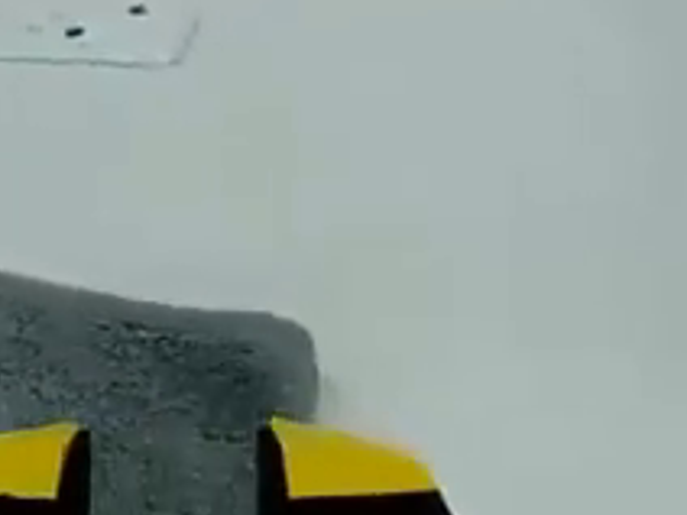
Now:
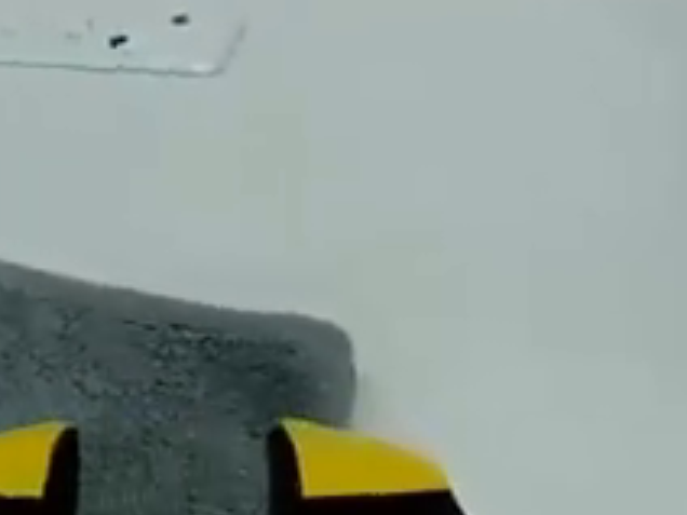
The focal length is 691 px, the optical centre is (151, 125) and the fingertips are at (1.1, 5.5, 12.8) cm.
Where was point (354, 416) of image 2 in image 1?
[320, 417]
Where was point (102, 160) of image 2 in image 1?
[59, 156]
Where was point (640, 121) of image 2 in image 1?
[613, 106]
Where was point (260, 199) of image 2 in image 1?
[219, 193]
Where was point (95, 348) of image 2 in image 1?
[51, 351]
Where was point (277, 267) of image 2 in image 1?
[239, 262]
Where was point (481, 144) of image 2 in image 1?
[448, 132]
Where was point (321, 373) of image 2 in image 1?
[283, 373]
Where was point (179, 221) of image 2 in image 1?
[136, 218]
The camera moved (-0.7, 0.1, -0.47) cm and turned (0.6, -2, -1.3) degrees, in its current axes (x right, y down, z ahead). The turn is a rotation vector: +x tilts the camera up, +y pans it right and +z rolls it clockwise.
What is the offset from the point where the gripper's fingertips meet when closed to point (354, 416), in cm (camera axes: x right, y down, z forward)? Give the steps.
In image 1: (320, 417)
Lens distortion: too large to triangulate
Estimated depth ≈ 17.4 cm
Right of the camera ≈ 5.6 cm
Down from the camera ≈ 8.1 cm
From the fingertips = (right, down, depth) - fingertips = (5.6, 8.1, 17.4) - (1.1, 5.5, 12.8) = (4.5, 2.6, 4.6) cm
Between the fingers? no
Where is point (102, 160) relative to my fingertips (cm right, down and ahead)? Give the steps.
In image 1: (59, 156)
Lens distortion: small
With the camera's turn undone = (59, 156) rotated by (-0.6, 2, 1.3) degrees = (83, 161)
Shift in x = 83 - 102 = -19 px
Pixels from centre = 83 - 151 = -68 px
Depth = (focal length · move right - pixels from centre · move ahead) / shift = (691 · (-0.7) - (-68) · (-0.47)) / (-19) = (-483.7 - 31.96) / (-19) = -515.66 / (-19) = 27.1 cm
Right of the camera = (x - centre x) · depth / focal length = (102 - 151) · 27.1 / 691 = -1.9 cm
Down from the camera = (y - centre y) · depth / focal length = (160 - 125) · 27.1 / 691 = 1.4 cm
From the fingertips = (right, down, depth) - fingertips = (-1.9, 1.4, 27.1) - (1.1, 5.5, 12.8) = (-3.0, -4.1, 14.3) cm
Between the fingers? no
